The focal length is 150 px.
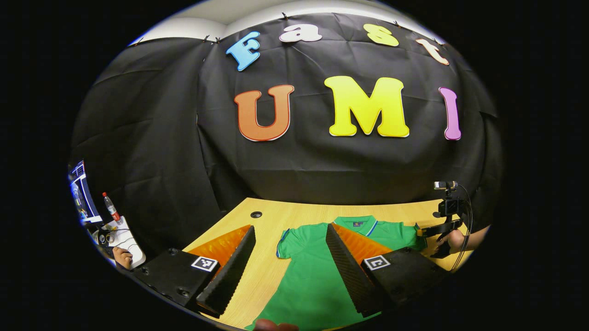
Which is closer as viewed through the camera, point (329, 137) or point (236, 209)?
point (329, 137)

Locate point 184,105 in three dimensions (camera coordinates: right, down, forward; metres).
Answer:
(-0.590, -0.387, 0.565)

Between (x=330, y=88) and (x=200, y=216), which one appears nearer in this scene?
(x=330, y=88)

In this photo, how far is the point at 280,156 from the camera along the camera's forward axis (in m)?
0.65

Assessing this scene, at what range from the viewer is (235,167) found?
716 mm

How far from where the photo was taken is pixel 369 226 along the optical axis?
436 millimetres

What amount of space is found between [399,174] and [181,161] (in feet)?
3.40

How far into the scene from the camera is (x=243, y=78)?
0.61 metres

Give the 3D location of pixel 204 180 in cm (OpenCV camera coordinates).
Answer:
(-49.5, 8.0, 70.9)

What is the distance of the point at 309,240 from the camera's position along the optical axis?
16.86 inches

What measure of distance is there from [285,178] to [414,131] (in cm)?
62.6

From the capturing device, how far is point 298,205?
654 millimetres

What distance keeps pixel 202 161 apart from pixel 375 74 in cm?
97.4

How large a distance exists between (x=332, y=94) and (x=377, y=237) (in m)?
0.62

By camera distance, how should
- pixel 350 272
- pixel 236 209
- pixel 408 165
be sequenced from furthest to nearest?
pixel 236 209, pixel 408 165, pixel 350 272

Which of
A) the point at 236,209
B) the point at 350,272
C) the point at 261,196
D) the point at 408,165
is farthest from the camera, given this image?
the point at 261,196

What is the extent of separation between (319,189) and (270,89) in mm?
571

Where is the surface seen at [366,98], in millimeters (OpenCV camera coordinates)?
(293, -313, 469)

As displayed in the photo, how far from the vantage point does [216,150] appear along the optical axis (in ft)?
2.32

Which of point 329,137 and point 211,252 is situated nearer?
point 211,252

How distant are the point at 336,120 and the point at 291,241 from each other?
53.0 centimetres

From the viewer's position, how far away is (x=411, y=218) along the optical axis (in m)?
0.41

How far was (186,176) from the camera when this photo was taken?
0.63 meters
